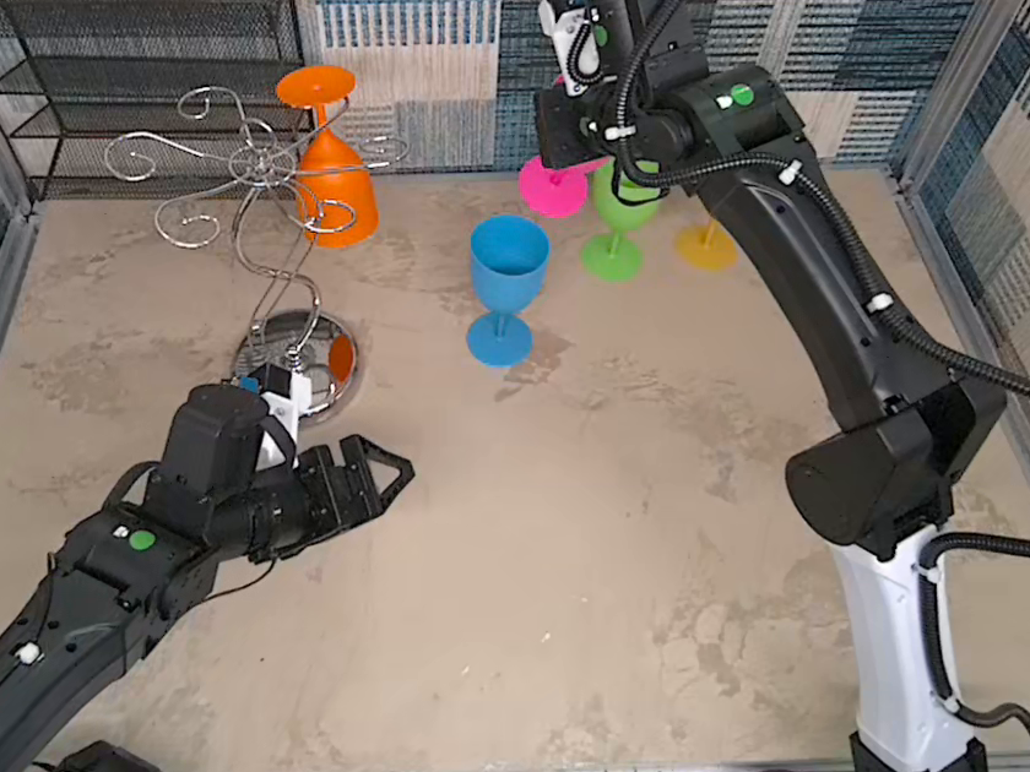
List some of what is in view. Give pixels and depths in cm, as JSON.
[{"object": "orange plastic wine glass", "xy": [337, 199], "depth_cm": 93.6}, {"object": "chrome wire wine glass rack", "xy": [266, 174], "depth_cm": 79.7}, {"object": "black wire shelf rack", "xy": [109, 59], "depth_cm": 112.2}]
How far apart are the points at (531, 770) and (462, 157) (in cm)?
74.5
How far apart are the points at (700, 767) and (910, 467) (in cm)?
42.4
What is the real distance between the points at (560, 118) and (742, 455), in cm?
45.1
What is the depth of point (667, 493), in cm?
95.6
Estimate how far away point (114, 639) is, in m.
0.534
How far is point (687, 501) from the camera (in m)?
0.950
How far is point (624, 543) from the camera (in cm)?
92.7
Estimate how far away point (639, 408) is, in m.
1.021
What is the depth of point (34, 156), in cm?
121.7
